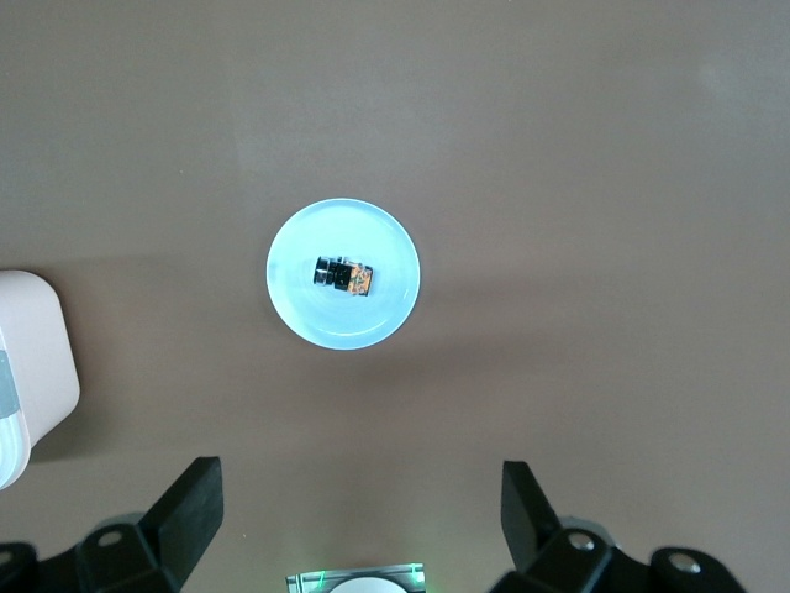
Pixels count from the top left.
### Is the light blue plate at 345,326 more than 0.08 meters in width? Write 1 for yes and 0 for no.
1

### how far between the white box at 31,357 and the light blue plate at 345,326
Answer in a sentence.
The white box at 31,357 and the light blue plate at 345,326 are 0.342 meters apart.

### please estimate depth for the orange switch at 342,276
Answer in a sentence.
The distance from the camera to the orange switch at 342,276 is 0.568 meters.

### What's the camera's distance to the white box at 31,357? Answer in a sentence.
Seen from the camera, the white box at 31,357 lies at a depth of 0.507 meters.

